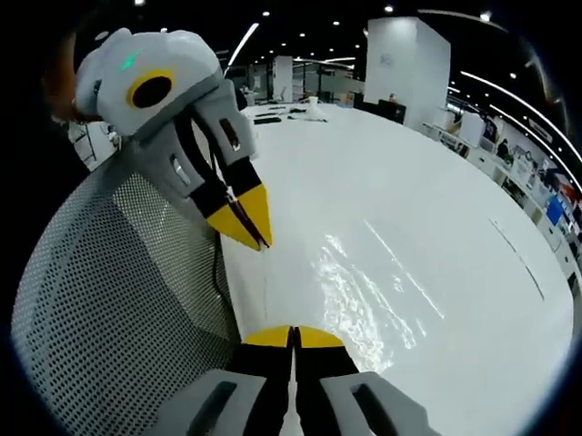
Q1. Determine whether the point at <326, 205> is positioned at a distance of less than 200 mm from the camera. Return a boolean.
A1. False

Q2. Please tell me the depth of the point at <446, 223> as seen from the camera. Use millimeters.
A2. 270 mm from the camera.

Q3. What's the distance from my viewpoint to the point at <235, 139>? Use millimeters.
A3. Roughly 119 mm from the viewpoint.

